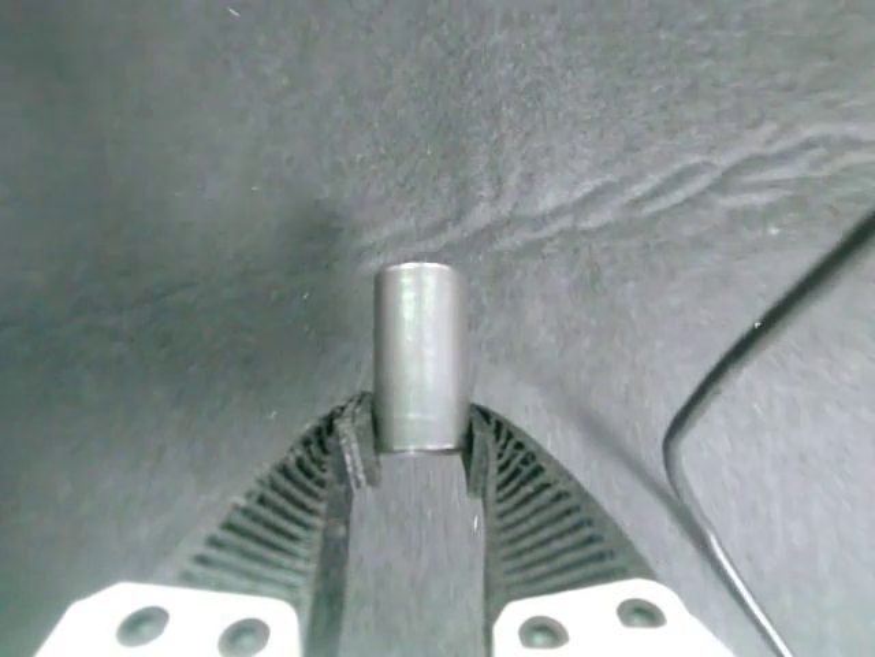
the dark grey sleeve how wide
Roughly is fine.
Roughly 0.02 meters.
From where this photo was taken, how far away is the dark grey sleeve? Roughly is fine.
Roughly 0.13 meters.
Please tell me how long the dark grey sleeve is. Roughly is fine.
Roughly 0.04 meters.
